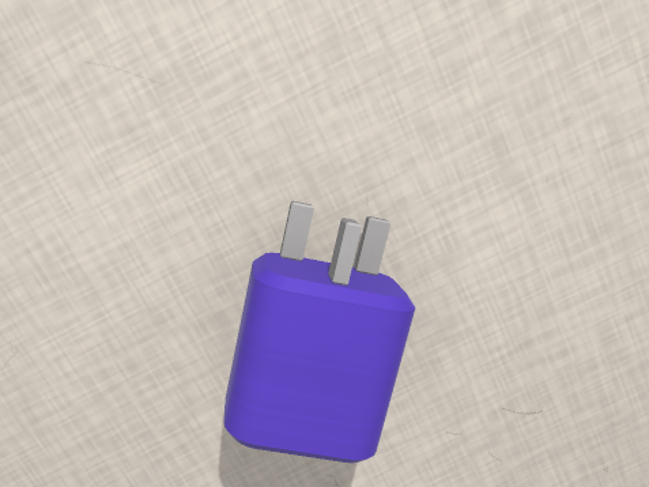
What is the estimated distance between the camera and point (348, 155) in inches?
6.80

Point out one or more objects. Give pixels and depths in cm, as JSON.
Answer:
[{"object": "plug", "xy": [319, 346], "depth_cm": 14.8}]

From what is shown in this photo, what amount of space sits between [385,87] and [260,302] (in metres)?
0.070

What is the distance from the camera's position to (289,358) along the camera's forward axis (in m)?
0.148

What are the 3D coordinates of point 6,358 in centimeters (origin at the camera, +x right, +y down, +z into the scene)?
(-9.5, 3.4, 17.1)

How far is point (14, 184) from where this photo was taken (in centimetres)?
16.2

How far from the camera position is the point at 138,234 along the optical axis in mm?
169

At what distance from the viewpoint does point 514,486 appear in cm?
20.2

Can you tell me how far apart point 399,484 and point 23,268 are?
0.448ft

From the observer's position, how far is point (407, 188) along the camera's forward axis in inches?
6.96

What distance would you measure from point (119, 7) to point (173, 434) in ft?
0.410

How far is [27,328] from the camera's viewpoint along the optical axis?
0.170m

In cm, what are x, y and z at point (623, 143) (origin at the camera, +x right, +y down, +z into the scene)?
(8.7, -2.9, 18.3)

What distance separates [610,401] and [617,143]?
8.3cm

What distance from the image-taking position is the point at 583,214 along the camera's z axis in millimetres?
186
